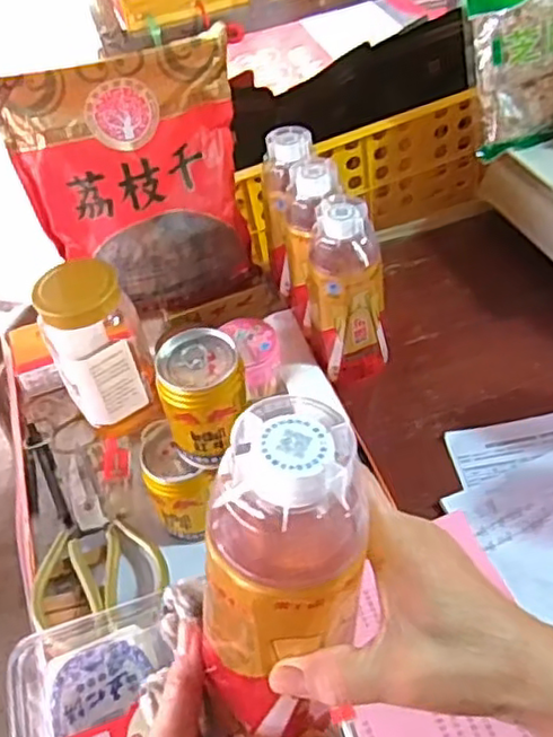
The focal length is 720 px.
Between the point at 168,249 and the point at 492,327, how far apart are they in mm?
316

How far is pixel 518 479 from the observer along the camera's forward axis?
589 mm

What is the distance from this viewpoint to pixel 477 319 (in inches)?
27.44

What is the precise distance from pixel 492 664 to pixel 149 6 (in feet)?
1.93

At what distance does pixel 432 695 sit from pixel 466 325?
466 millimetres

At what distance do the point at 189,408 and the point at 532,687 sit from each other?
0.28 m

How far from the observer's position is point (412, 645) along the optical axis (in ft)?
0.92

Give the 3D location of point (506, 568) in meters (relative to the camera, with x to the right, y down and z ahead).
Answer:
(0.169, 0.146, 0.539)

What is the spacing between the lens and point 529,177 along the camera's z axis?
0.70m

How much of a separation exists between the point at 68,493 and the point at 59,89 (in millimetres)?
341

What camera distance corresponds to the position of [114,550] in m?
0.57

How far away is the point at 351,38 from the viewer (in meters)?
2.34

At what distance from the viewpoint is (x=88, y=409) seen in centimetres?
63.6

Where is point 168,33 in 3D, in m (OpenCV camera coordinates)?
(-0.093, -0.288, 0.611)

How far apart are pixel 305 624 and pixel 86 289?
1.268 feet

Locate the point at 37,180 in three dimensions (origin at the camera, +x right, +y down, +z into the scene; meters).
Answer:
(-0.209, -0.165, 0.624)

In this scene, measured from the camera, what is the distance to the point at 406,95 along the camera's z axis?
2.877 feet

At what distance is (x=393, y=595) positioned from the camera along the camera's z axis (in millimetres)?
288
